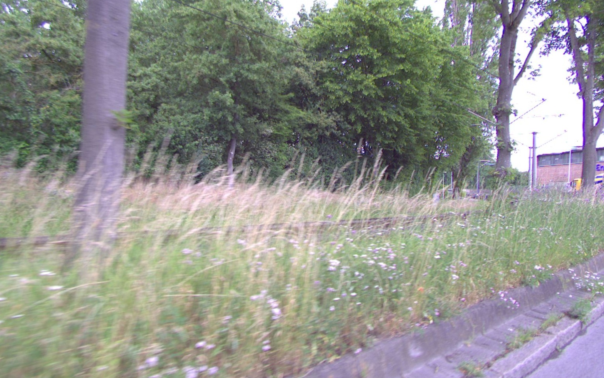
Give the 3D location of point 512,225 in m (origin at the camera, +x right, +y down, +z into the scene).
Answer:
(3.34, 0.56, 6.33)

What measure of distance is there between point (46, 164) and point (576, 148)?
9056 cm

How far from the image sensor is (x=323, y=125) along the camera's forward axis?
2313 centimetres

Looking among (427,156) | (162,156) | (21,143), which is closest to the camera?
(21,143)

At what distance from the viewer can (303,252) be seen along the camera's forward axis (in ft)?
32.9

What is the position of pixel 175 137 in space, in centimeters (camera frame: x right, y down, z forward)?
(-557, -218, 1718)

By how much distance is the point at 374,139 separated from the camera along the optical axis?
26.9 m

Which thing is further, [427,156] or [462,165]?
[462,165]

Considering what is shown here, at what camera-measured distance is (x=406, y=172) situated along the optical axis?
33.5 metres

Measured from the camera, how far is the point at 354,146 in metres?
27.1

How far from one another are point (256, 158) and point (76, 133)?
8825 millimetres

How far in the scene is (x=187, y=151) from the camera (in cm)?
1777

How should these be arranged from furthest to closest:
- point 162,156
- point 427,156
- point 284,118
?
1. point 427,156
2. point 284,118
3. point 162,156

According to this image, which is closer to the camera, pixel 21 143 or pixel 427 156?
pixel 21 143

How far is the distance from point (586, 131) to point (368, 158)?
50.8ft

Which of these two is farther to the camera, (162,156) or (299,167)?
(299,167)

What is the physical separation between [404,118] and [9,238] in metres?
25.2

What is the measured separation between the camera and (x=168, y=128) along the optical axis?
16735 mm

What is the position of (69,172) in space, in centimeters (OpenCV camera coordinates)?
(-889, -59, 1475)

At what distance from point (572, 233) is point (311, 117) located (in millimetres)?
17797

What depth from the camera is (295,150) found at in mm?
23186

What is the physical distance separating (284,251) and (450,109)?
29585 mm

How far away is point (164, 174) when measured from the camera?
17554 mm
